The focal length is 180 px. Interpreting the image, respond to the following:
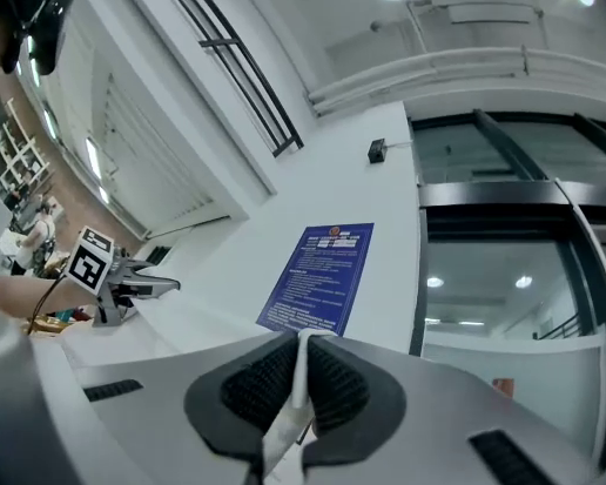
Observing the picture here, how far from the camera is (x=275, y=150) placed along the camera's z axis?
5.687ft

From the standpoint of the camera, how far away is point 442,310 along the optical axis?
624 millimetres

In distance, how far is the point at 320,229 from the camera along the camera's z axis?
0.73 m

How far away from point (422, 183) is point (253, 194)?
118.1 centimetres

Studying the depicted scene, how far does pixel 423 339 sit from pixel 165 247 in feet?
16.83

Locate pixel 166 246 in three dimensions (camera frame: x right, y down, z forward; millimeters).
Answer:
(-3271, 76, 3629)

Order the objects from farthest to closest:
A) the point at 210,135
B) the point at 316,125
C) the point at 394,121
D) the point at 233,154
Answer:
1. the point at 316,125
2. the point at 394,121
3. the point at 233,154
4. the point at 210,135

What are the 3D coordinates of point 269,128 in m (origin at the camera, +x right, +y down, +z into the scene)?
(-0.349, -1.201, 1.671)

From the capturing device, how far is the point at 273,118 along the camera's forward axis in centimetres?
170.5

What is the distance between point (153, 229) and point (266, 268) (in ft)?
19.04

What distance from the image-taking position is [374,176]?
2.714 ft

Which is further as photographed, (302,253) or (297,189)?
(297,189)

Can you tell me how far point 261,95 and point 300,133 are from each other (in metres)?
0.79

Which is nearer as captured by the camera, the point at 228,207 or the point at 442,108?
the point at 228,207

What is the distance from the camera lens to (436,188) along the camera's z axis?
89.1 cm

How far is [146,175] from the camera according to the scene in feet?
6.51

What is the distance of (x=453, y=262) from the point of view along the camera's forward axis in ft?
2.41

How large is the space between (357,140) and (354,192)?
0.82 metres

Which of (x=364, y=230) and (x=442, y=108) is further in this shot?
(x=442, y=108)

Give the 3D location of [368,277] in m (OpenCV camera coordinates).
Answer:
(0.184, 0.099, 0.481)

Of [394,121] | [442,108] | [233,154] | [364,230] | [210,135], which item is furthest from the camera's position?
[442,108]

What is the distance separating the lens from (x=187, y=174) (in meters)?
1.58

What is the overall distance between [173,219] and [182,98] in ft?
8.79
